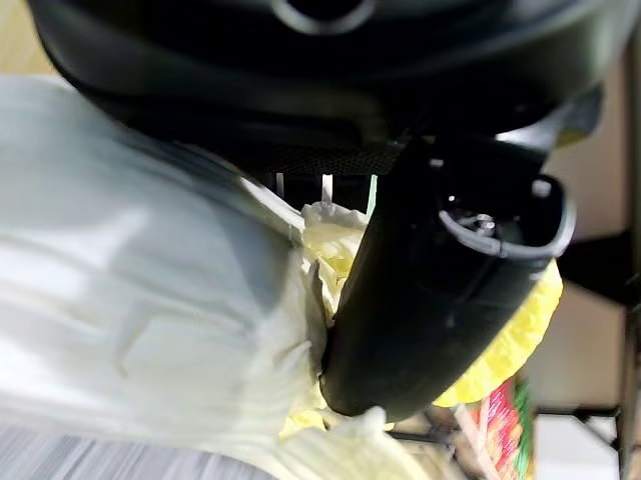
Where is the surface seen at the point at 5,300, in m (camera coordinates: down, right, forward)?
(0.011, -0.075, 0.068)

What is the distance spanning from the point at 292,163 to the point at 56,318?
0.218 feet

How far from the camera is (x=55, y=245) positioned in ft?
0.23

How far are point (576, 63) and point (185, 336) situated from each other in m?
0.09

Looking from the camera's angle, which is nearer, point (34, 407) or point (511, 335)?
point (34, 407)

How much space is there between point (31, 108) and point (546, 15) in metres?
0.10

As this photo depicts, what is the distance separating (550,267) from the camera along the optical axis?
0.09 meters

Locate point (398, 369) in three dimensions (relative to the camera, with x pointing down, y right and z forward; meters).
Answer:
(0.027, 0.014, 0.069)

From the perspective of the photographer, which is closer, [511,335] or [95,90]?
[95,90]

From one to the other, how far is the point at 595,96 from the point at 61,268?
0.11m

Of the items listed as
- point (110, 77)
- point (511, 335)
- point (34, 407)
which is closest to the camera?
point (110, 77)

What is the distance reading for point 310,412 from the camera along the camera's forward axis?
81 mm

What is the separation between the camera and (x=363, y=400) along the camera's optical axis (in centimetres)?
7.3

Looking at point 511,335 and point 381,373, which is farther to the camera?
point 511,335

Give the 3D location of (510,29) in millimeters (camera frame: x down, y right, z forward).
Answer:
(-28, 22, 38)

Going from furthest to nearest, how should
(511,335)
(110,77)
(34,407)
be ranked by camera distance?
(511,335) → (34,407) → (110,77)

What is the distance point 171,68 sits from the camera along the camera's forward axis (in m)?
0.05

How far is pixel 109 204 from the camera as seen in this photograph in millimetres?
72

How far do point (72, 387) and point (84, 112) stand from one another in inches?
2.65

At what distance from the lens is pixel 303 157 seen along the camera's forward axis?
6.9cm

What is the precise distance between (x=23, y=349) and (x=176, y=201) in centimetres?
5.0

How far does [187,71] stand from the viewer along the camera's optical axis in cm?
4.9

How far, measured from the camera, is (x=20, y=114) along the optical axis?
65 millimetres
